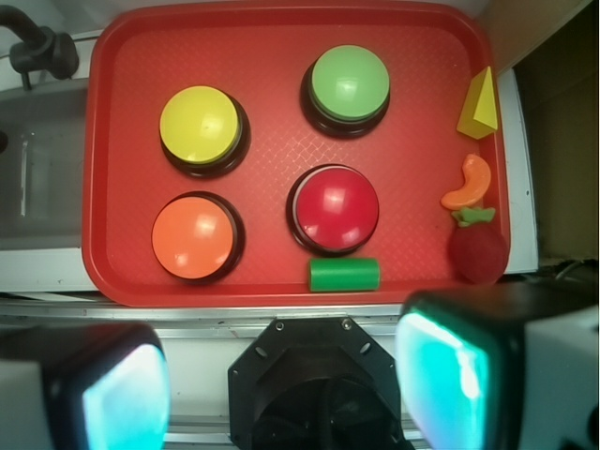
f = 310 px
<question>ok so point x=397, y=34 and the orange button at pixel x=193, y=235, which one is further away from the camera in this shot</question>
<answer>point x=397, y=34</answer>
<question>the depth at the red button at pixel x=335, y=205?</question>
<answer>10.3 in</answer>
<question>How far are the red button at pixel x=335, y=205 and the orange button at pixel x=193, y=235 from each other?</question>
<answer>4.8 in</answer>
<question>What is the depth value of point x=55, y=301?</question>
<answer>11.4 in</answer>
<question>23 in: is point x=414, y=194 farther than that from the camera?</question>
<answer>nope</answer>
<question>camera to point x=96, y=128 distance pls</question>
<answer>11.3 in</answer>
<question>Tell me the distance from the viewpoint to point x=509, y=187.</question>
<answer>12.0 in</answer>
